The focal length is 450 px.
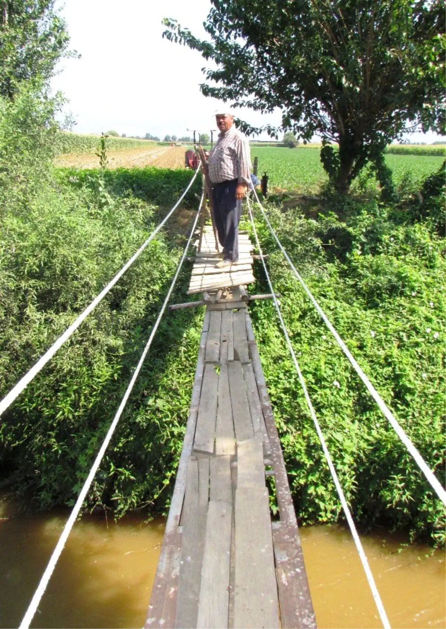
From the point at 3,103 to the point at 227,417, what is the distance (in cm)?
705

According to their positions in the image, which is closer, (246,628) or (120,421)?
(246,628)

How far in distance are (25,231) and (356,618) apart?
4673mm

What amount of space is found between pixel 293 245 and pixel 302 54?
8.98 ft

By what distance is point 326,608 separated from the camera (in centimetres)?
312

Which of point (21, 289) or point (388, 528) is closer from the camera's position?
point (388, 528)

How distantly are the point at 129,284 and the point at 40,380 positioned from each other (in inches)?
61.1

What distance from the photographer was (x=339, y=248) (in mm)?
6305

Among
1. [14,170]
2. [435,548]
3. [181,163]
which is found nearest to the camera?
[435,548]

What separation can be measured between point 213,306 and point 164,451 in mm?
1267

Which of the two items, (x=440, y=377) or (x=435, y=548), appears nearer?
(x=435, y=548)

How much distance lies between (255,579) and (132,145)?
142ft

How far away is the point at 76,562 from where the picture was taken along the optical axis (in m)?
3.58

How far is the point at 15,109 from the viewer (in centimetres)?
682

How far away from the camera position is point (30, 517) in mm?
3982

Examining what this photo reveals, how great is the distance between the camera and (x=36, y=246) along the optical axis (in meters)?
4.81

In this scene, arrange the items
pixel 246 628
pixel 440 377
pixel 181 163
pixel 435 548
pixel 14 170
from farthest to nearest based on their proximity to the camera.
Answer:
1. pixel 181 163
2. pixel 14 170
3. pixel 440 377
4. pixel 435 548
5. pixel 246 628

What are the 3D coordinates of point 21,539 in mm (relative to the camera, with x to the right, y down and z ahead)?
(-1678, 1875, 3783)

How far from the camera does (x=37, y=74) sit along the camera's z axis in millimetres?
9109

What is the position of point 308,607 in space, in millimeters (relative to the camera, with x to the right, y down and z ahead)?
(235, 808, 1251)

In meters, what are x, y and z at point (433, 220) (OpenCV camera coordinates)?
(3.15, -1.41, 6.79)

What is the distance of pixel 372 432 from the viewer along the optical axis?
3.73 meters

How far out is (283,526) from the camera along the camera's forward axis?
154cm
